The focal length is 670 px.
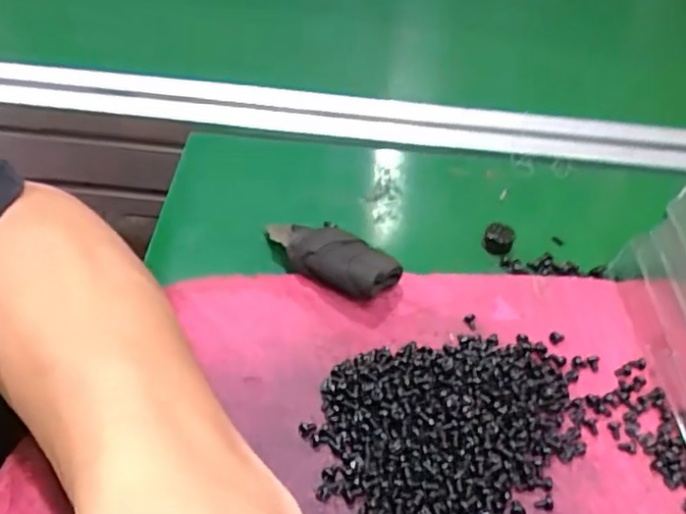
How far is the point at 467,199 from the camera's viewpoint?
1.144 feet

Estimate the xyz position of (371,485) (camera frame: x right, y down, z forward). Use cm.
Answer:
(1.0, 7.9, 23.1)

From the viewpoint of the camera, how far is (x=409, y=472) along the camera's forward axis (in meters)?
0.232

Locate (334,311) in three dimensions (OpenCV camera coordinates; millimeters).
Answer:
(-4, 23, 282)

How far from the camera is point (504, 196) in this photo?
35.1 cm

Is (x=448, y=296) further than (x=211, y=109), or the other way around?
(x=211, y=109)

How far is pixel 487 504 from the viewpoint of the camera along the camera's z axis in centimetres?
22.7

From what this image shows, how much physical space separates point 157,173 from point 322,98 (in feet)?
0.377

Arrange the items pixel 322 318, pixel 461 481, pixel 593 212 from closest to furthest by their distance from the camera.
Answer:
pixel 461 481, pixel 322 318, pixel 593 212

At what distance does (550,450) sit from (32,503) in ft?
0.601

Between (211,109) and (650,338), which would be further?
(211,109)

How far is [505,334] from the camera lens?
0.925 ft

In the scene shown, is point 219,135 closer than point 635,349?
No

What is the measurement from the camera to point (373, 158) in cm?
36.5

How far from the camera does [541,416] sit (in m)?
0.254

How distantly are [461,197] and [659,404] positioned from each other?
13.8 centimetres

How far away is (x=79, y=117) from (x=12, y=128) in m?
0.047

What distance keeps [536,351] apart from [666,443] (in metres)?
0.057

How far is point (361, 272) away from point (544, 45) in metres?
1.172

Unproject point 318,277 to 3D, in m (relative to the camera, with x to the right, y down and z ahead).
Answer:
(-0.011, 0.009, 0.286)

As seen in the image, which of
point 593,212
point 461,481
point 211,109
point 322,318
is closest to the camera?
point 461,481

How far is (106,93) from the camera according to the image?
1.299 ft

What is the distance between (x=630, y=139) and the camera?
397 mm
